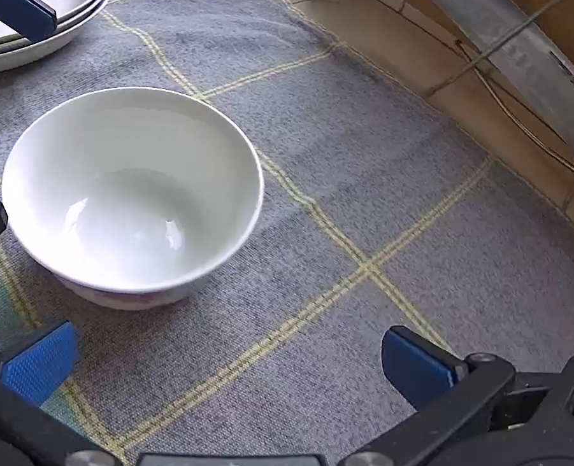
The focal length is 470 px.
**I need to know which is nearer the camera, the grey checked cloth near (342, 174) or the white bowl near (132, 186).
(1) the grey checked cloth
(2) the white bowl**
2

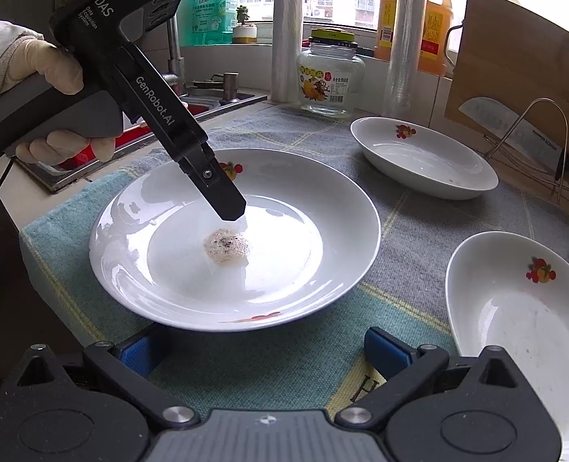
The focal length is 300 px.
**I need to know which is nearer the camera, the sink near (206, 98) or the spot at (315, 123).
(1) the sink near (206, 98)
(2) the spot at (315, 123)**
2

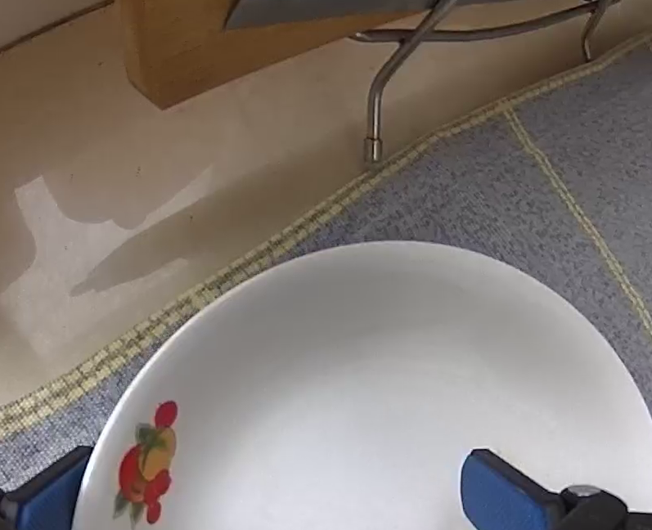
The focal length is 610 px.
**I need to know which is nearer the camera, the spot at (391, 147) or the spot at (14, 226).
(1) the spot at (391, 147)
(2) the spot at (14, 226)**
2

